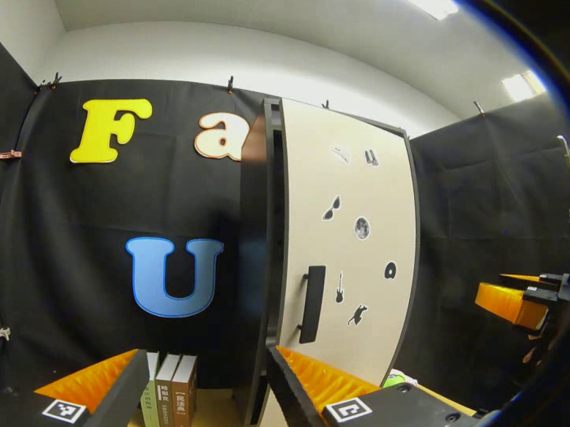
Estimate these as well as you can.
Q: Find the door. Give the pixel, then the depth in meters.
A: (374,206), 0.521m
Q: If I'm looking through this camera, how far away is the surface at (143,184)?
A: The distance from the camera to the surface at (143,184) is 0.751m.
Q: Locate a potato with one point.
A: I can't answer that: there isn't a potato in the photo.
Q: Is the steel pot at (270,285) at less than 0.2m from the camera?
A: I don't see any steel pot in this image.
